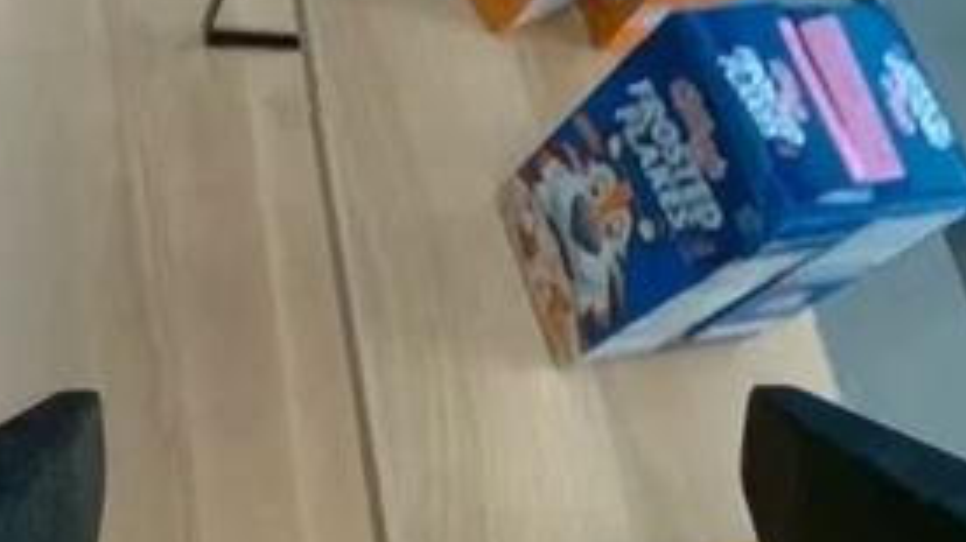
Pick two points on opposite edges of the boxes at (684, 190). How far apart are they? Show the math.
Actual span ≈ 14.2 cm
Edges: (524, 271), (925, 71)
Span in pixels = √((925 − 524)² + (271 − 71)²) = 448 px
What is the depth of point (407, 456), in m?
0.375
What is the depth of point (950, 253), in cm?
194.3
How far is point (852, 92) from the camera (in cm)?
33.1
